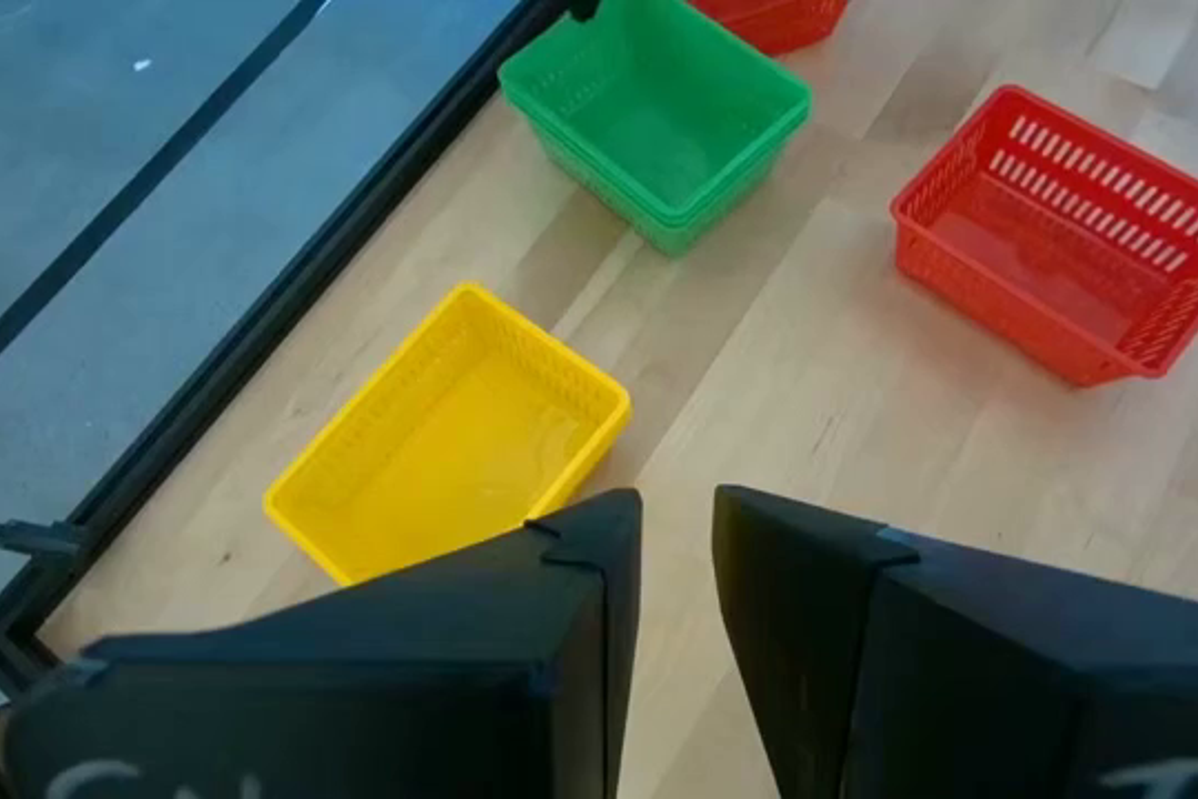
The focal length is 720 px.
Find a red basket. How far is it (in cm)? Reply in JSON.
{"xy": [1074, 243], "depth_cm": 42.9}
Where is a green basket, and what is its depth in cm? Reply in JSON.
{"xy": [666, 112], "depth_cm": 47.0}
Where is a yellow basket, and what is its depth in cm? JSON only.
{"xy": [458, 451], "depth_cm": 39.3}
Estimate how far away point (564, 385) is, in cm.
37.7
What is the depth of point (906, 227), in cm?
39.0
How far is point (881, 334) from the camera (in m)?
0.419
